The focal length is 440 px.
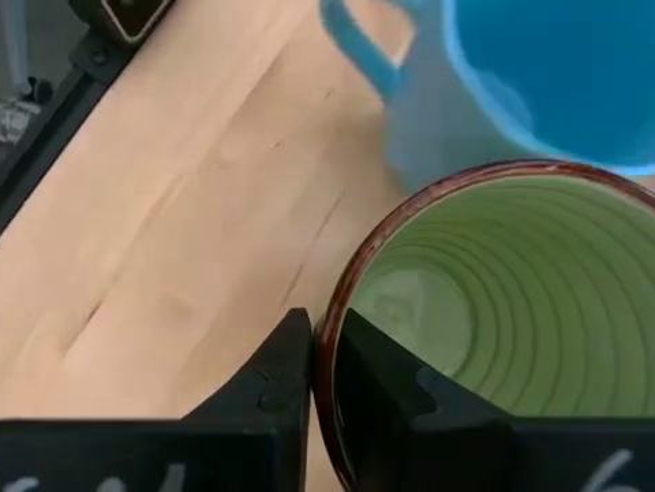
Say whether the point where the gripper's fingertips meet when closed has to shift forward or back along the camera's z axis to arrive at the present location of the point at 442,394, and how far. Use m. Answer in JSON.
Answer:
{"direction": "back", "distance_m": 0.043}

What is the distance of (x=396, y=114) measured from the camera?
172mm

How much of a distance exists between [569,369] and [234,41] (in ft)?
0.623

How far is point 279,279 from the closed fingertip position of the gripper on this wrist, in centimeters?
9.2

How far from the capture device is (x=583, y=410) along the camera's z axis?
0.428 feet

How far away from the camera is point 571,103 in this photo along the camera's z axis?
181mm

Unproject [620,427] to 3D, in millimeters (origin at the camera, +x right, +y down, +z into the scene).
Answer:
(23, 15, 38)

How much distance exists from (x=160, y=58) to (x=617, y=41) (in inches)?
7.17

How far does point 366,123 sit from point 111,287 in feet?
0.456

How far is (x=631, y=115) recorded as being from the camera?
15.3 cm

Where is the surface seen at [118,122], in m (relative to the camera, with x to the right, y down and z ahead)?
(-0.097, -0.057, 0.197)

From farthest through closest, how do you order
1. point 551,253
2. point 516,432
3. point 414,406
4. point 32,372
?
point 32,372 > point 551,253 > point 414,406 > point 516,432

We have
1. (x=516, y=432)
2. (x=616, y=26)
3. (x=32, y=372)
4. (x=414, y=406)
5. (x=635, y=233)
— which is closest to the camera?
(x=516, y=432)

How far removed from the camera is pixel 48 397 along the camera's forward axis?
18.0 cm

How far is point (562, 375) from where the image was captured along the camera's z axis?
0.137 meters

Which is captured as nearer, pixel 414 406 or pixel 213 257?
pixel 414 406

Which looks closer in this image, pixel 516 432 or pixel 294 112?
pixel 516 432

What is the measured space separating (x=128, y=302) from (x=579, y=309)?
0.169m

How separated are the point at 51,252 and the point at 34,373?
5.4 cm

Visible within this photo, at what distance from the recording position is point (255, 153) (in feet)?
0.666

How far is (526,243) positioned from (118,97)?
0.593ft

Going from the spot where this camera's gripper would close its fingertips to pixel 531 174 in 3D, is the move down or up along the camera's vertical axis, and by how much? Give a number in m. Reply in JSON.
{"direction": "up", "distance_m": 0.034}

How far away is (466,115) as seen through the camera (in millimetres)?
127

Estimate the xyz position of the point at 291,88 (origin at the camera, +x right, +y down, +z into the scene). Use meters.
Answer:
(-0.018, -0.074, 0.208)

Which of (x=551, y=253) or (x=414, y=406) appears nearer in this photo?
(x=414, y=406)

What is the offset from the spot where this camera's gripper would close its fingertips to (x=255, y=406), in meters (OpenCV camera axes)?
(-0.009, 0.003, -0.050)

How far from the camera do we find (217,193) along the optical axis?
0.199 metres
